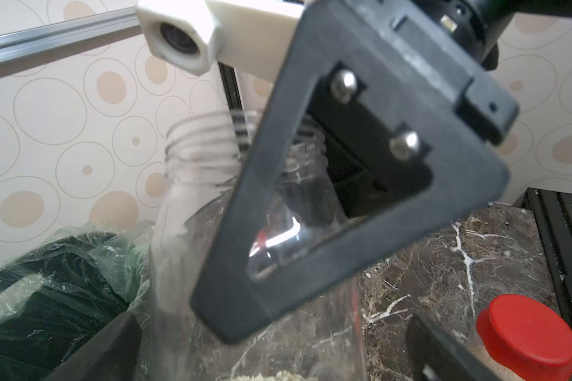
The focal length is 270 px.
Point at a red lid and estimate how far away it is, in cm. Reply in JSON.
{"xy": [528, 339], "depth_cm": 25.0}
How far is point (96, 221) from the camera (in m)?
0.551
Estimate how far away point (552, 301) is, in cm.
39.1
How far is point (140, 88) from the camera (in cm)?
59.2
